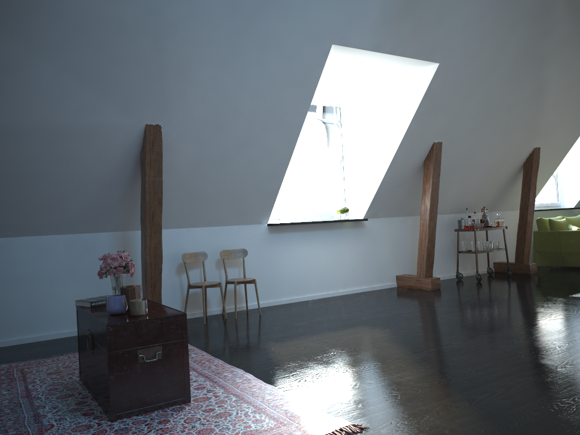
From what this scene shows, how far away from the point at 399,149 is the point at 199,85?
2.72m

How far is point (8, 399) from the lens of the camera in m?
2.94

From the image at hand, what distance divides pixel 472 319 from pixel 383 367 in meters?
1.68

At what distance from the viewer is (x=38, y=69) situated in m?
3.68

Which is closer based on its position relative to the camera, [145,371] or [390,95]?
[145,371]

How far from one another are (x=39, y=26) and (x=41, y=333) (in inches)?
104

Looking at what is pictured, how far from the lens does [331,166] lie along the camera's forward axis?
75.1ft

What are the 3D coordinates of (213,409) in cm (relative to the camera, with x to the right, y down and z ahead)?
(-40, 100, 262)

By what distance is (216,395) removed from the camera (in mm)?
2837

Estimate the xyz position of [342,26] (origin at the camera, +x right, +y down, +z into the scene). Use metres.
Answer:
(0.48, -1.75, 4.59)

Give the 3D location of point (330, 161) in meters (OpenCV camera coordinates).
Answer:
(1.85, -2.54, 22.89)

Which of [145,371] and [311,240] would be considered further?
[311,240]

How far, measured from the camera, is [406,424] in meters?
2.31

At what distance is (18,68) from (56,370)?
2170 mm

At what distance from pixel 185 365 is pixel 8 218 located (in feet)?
8.44

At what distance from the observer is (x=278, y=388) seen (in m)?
2.88

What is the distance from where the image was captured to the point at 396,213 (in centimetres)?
685

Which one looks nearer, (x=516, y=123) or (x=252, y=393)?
(x=252, y=393)

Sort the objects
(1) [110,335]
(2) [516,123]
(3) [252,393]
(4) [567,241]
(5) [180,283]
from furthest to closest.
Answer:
(4) [567,241] → (2) [516,123] → (5) [180,283] → (3) [252,393] → (1) [110,335]

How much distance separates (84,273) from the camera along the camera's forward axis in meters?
4.77

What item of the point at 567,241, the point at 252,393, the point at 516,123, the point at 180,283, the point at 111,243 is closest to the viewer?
the point at 252,393

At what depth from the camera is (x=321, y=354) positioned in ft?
11.8

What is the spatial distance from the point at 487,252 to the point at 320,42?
4573 mm
